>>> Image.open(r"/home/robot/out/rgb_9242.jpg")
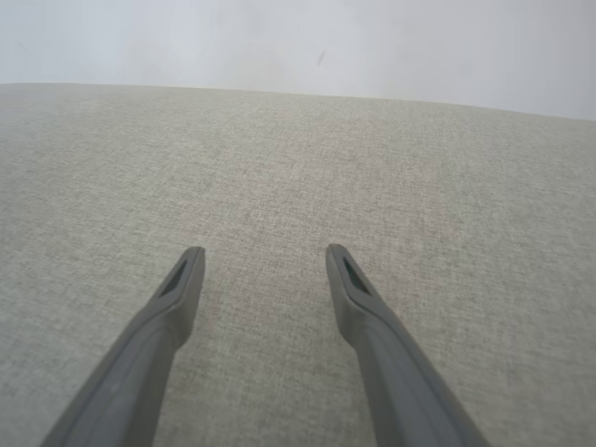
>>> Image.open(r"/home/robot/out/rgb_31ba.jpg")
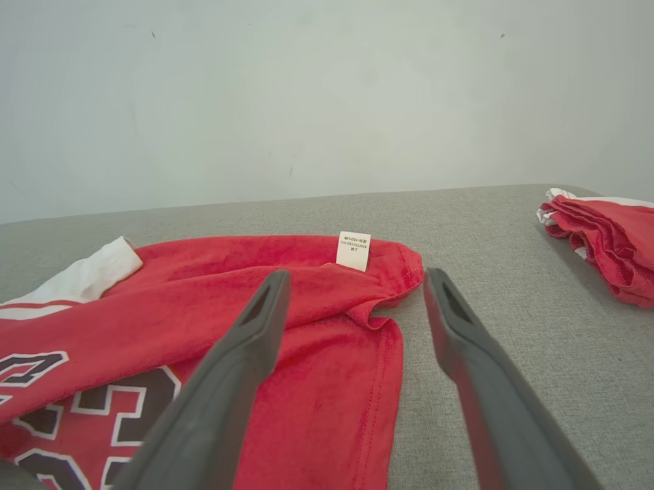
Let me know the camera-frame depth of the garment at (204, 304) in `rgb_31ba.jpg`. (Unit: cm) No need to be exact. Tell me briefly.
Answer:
About 21 centimeters.
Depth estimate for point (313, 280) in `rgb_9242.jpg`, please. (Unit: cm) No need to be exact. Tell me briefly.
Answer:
11 centimeters, roughly.
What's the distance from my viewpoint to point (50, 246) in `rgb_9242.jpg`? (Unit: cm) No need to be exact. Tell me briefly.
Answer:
Depth: 12 centimeters.
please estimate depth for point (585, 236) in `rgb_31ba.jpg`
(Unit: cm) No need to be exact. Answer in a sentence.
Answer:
That's 25 centimeters.
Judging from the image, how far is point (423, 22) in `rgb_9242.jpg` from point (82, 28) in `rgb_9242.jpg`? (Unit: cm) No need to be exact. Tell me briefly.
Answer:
Somewhere around 54 centimeters.
